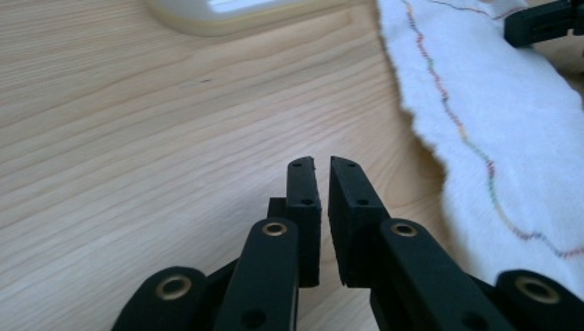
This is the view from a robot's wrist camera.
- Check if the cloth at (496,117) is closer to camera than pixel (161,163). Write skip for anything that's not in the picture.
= No
